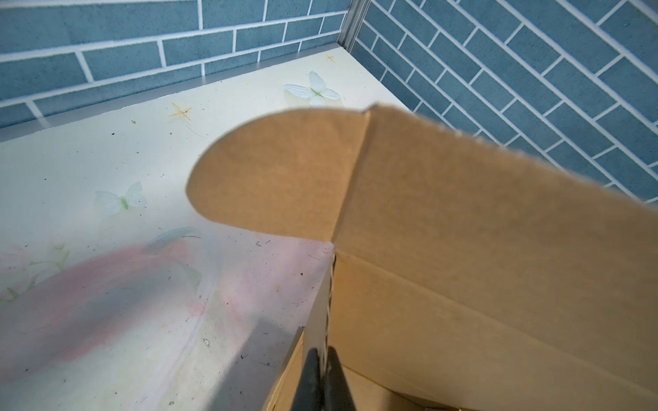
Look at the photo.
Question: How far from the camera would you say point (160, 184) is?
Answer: 26.8 centimeters

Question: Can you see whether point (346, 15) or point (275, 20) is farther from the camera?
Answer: point (346, 15)

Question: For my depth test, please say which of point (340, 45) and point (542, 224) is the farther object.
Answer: point (340, 45)

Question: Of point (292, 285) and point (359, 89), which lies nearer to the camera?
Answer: point (292, 285)

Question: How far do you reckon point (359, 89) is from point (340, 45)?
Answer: 18.9 centimeters

